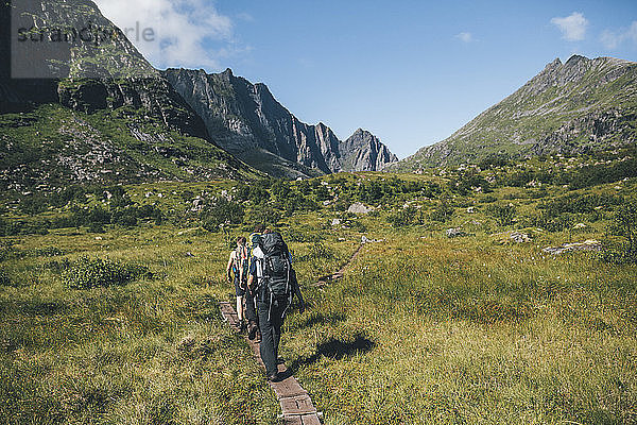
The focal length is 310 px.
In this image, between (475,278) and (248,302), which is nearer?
(248,302)

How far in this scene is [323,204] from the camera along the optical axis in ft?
140

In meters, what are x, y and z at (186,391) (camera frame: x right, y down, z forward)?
(-2.36, 3.19, 5.45)

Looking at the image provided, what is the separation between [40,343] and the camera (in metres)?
7.23

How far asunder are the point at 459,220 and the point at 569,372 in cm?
2640

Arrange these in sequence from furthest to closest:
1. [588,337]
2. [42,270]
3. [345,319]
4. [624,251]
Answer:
1. [42,270]
2. [624,251]
3. [345,319]
4. [588,337]

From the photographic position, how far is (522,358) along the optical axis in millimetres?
6098

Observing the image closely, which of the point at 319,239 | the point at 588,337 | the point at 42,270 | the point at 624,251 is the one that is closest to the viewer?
the point at 588,337

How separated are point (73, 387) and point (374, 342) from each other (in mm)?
6176

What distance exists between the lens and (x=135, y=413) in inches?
190

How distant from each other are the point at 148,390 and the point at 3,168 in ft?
357

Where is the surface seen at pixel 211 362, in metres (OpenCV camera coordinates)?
(-2.25, 3.16, 6.43)

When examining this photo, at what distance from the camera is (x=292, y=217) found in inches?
1515

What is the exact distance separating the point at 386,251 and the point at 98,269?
15.5 m

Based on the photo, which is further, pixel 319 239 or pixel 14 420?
pixel 319 239

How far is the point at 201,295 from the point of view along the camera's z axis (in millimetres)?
11453

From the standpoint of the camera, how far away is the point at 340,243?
1005 inches

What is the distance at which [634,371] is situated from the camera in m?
5.23

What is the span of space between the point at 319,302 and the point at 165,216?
132 feet

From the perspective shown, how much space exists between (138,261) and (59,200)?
50884 mm

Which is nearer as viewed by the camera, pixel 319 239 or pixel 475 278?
pixel 475 278

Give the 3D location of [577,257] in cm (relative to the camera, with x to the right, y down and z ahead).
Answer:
(1070, 187, 1264)

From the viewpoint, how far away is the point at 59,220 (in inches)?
1686
